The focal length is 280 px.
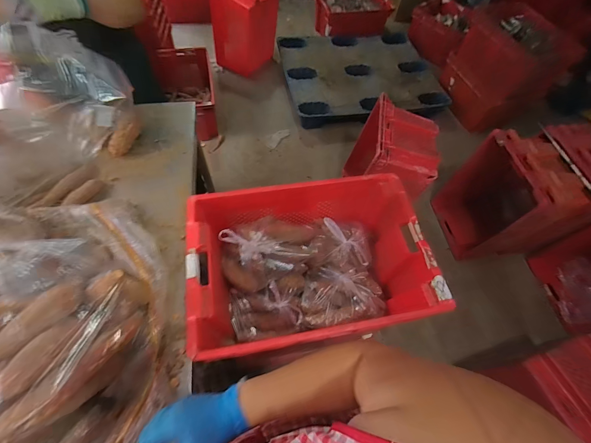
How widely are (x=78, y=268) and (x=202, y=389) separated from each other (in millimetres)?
666

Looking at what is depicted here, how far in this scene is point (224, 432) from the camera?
0.363 meters

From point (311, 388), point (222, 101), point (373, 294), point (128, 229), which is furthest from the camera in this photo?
point (222, 101)

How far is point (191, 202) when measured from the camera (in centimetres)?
77.7

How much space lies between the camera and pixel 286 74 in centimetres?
253.7

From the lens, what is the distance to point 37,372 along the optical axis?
445mm

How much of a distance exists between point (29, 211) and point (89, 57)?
398mm

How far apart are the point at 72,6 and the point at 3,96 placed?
258 millimetres

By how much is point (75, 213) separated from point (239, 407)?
2.035 ft

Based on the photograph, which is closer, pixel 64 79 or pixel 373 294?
pixel 64 79

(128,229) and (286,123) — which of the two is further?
(286,123)

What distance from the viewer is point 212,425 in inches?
14.29

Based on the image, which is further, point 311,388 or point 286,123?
point 286,123

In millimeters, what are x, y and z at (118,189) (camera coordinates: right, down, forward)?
(-513, -92, 809)

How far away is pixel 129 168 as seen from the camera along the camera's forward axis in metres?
0.849

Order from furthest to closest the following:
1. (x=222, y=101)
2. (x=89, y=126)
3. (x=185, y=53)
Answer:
1. (x=222, y=101)
2. (x=185, y=53)
3. (x=89, y=126)

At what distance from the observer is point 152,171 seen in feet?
2.806

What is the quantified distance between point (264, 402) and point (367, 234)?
68.7 centimetres

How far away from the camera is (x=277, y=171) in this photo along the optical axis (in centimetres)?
219.6

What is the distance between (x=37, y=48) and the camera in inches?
26.29

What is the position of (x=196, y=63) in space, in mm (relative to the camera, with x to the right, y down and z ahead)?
(-761, -1212, 2150)

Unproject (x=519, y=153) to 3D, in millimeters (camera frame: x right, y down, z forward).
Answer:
(1123, -339, 1396)

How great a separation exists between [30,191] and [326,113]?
195.5 cm
